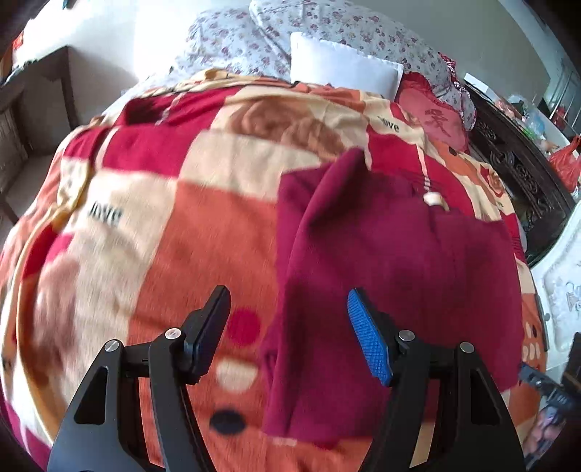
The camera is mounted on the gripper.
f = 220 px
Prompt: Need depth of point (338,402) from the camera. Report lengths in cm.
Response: about 11.3 centimeters

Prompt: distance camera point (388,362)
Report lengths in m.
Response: about 0.063 meters

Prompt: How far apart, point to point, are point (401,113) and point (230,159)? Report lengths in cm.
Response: about 45.3 centimeters

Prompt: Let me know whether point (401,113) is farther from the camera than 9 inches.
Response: yes

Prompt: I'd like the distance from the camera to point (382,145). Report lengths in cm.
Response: about 36.2 centimeters

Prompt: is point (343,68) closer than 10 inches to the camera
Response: no

